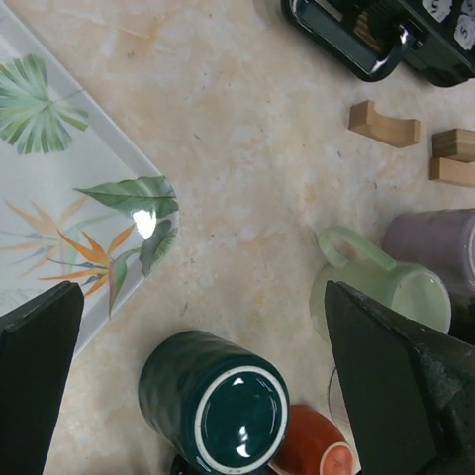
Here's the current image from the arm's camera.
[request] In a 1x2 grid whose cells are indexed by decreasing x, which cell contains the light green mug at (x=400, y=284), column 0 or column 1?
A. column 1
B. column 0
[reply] B
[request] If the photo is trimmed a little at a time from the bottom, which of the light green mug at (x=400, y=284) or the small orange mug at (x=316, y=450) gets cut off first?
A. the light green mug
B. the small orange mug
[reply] B
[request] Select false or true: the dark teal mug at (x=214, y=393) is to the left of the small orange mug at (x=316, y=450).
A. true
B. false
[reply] A
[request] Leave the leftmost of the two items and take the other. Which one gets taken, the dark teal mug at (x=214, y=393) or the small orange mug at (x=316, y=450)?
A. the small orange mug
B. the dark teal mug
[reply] A
